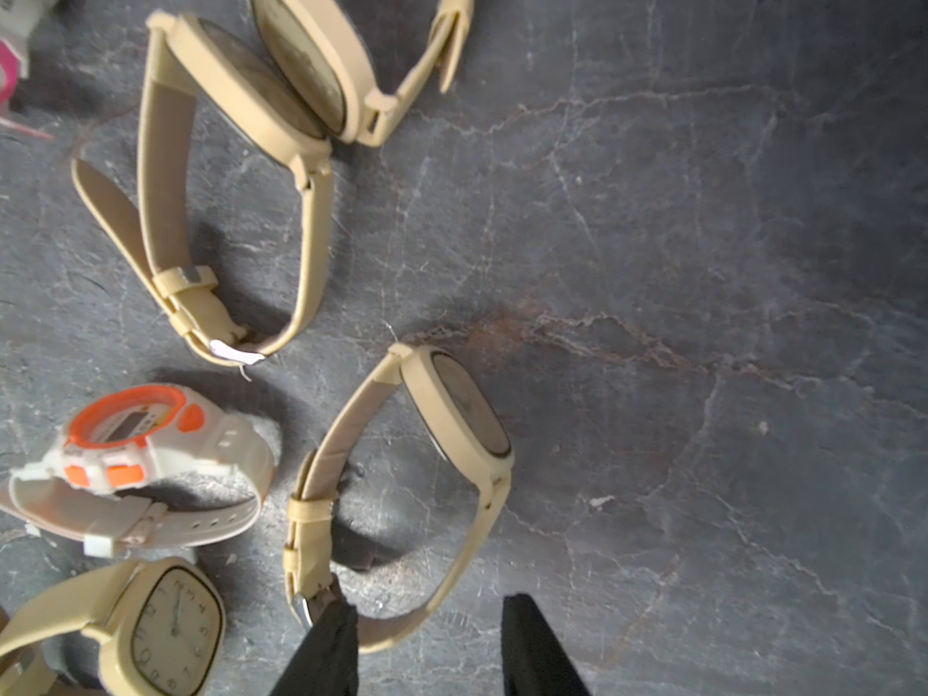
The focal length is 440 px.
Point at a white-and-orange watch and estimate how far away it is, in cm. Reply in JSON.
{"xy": [152, 434], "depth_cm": 10.4}
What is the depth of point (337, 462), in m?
0.12
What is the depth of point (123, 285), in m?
0.12
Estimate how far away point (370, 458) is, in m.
0.13
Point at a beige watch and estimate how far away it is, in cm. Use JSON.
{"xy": [147, 610], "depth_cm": 11.5}
